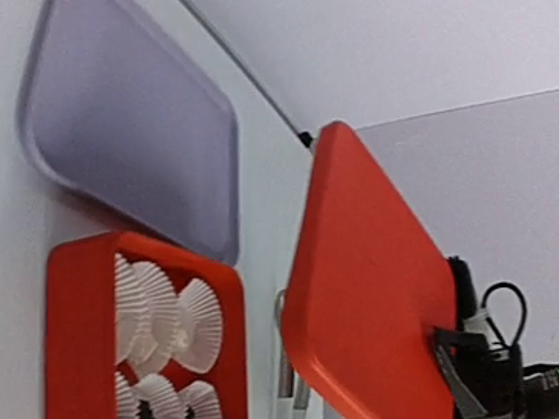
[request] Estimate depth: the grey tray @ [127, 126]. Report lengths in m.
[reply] About 0.440 m.
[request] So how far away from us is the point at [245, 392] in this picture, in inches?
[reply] About 17.2 in.
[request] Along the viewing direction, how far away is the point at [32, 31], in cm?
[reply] About 34.7 cm.
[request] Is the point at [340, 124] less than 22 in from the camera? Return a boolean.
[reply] True
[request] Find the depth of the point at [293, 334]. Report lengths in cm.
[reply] About 22.2 cm.
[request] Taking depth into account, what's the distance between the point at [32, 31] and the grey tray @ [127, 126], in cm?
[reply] About 12.3 cm.
